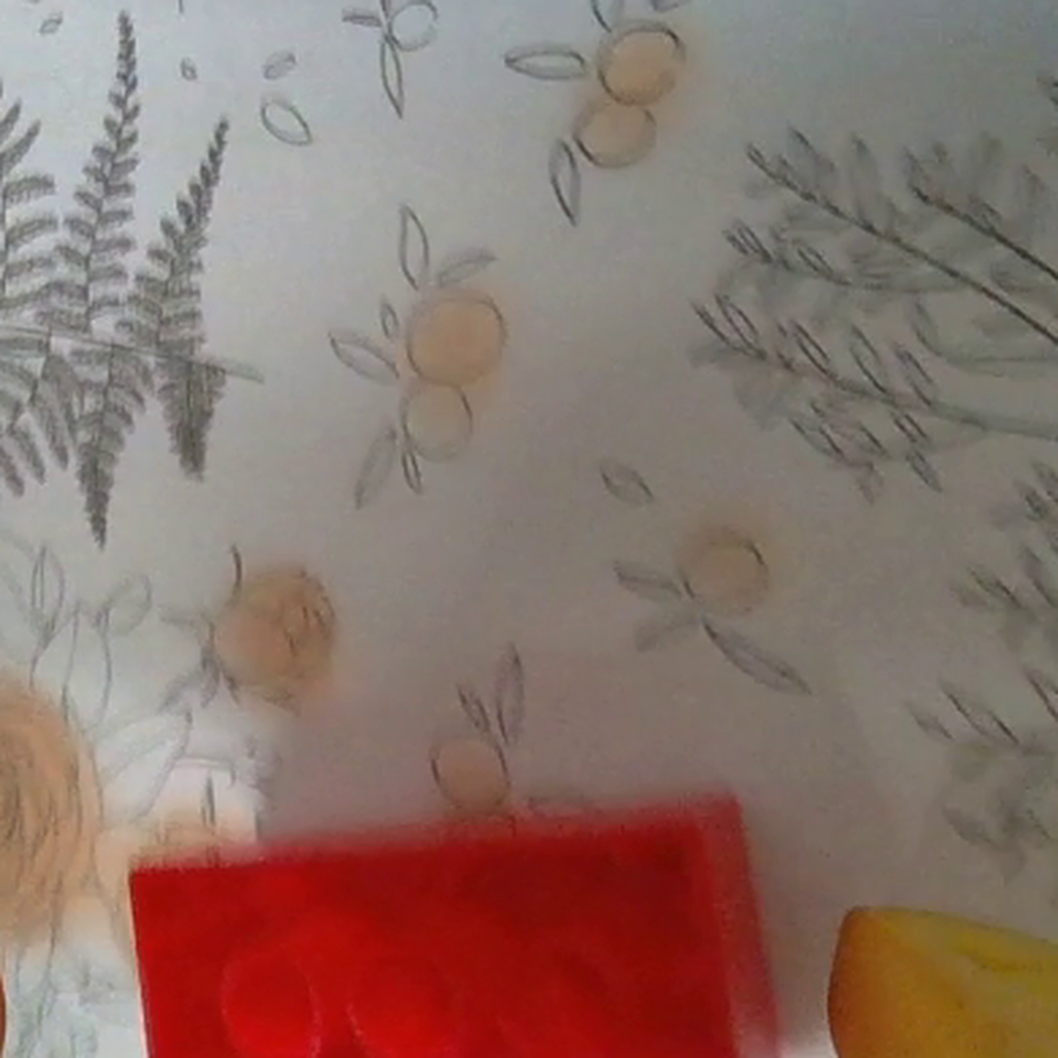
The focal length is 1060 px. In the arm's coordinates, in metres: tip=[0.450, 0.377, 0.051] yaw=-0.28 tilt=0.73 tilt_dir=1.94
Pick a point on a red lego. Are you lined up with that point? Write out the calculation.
Red lego: at (538, 996)
Going straight down, the gripper lands at: (469, 941)
Gap right in the image ≈ 0.006 m
Gap up in the image ≈ -0.004 m
Image right, in the arm's axes = (cos(yaw), sin(yaw)) = (cos(-0.28), sin(-0.28)) = (0.961, -0.276)
Image up, in the arm's axes = (-sin(yaw), cos(yaw)) = (0.276, 0.961)
Move = gap right · image right + gap up · image up = 0.006 · (0.961, -0.276) + (-0.004) · (0.276, 0.961) = (0.005, -0.005) m
Target = tip + move = (0.450, 0.377) + (0.005, -0.005) = (0.455, 0.372) m
Length of the move = √(0.005² + (-0.005)²) = 0.007 m
Lined up (within 0.02 m)? 0.007 < 0.02, so yes
